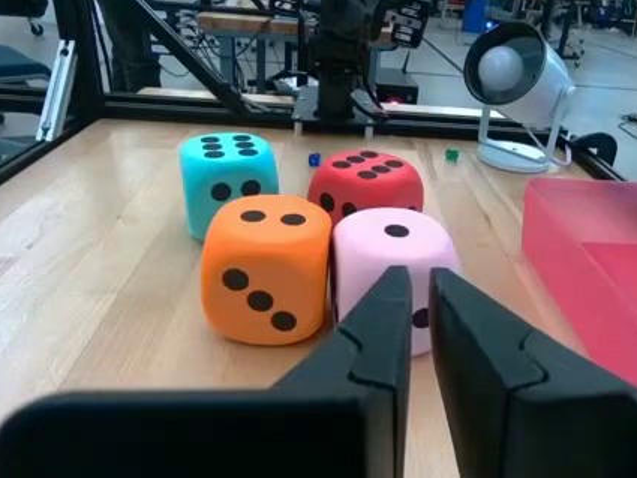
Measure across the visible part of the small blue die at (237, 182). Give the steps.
True size ≈ 7.8 cm
Endpoints: (183, 189), (277, 177)
Apparent size = √((277 − 183)² + (189 − 177)²) = 95 px
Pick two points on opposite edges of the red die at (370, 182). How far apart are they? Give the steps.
True size ≈ 9.5 cm
Endpoints: (310, 192), (418, 175)
Apparent size = √((418 − 310)² + (192 − 175)²) = 109 px
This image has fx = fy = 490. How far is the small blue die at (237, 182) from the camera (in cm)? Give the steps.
Distance = focal length × true size / apparent size = 490 × 7.8 / 95 = 40.2 cm
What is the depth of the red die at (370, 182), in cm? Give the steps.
Distance = focal length × true size / apparent size = 490 × 9.5 / 109 = 42.7 cm
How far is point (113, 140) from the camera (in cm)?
64.1
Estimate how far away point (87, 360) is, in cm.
30.6
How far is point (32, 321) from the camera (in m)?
0.33
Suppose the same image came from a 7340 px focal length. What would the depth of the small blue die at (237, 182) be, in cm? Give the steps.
Distance = focal length × true size / apparent size = 7340 × 7.8 / 95 = 602.7 cm
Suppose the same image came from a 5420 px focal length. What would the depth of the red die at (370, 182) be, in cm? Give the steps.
Distance = focal length × true size / apparent size = 5420 × 9.5 / 109 = 472.4 cm
